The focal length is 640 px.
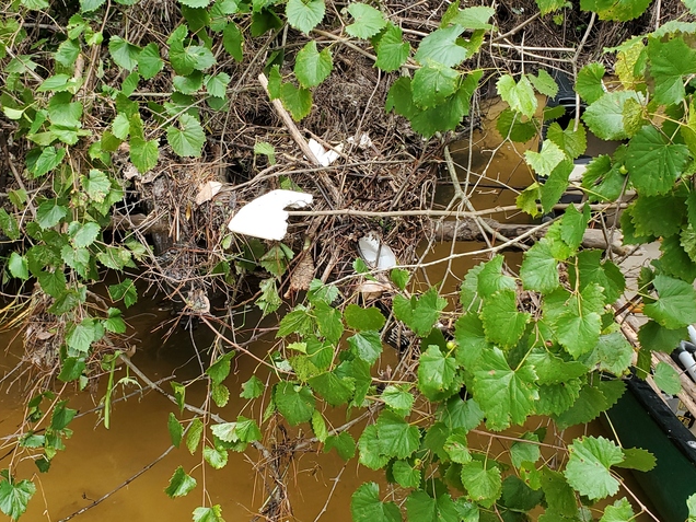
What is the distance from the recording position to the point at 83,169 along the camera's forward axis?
85.3 inches

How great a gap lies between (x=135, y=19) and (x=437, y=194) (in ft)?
7.31

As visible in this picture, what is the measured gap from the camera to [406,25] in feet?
8.64

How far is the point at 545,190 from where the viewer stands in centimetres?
132

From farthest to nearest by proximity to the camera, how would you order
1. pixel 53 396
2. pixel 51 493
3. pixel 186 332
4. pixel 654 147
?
1. pixel 186 332
2. pixel 51 493
3. pixel 53 396
4. pixel 654 147

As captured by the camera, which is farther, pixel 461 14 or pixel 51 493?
pixel 51 493

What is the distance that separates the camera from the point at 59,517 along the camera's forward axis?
2.41 m

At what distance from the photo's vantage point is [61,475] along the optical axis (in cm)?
255

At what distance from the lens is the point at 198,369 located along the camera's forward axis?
3213 mm

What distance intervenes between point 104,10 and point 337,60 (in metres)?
0.97

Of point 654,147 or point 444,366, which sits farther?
point 444,366

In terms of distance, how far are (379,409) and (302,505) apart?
0.64 metres

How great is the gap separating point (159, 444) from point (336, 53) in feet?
5.95

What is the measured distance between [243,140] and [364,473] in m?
1.45

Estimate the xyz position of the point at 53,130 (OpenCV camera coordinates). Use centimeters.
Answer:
(-82, -36, 174)

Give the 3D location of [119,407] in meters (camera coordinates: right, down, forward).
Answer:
(-1.05, 0.67, 2.89)

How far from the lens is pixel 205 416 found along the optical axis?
1817 mm

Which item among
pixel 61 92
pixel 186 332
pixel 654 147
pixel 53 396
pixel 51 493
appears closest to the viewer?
pixel 654 147

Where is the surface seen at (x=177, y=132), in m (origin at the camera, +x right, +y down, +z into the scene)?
(-0.47, -0.36, 1.76)

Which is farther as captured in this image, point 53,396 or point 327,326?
point 53,396

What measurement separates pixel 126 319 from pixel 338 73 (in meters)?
1.70

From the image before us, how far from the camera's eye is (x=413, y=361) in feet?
6.22

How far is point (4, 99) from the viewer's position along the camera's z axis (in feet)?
6.72
